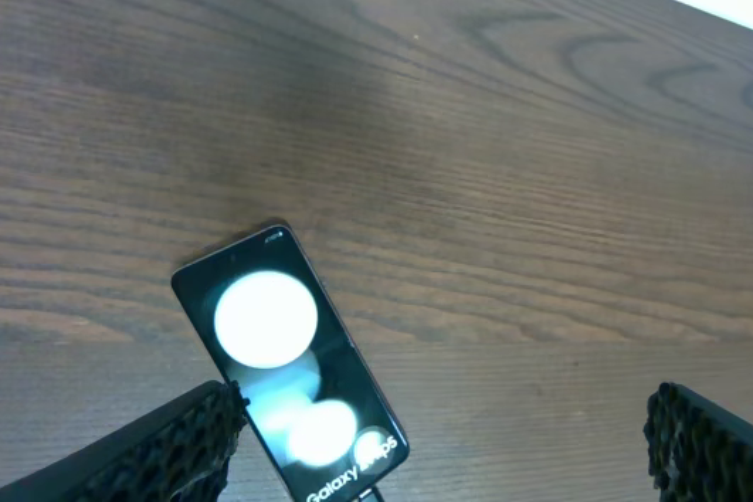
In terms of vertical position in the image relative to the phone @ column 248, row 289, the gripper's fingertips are further down.
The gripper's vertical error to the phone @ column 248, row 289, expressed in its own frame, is 0.066 metres down.
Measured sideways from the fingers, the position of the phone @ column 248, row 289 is 0.112 metres to the left.
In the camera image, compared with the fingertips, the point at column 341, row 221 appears higher.
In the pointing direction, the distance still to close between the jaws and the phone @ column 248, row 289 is 0.154 metres.
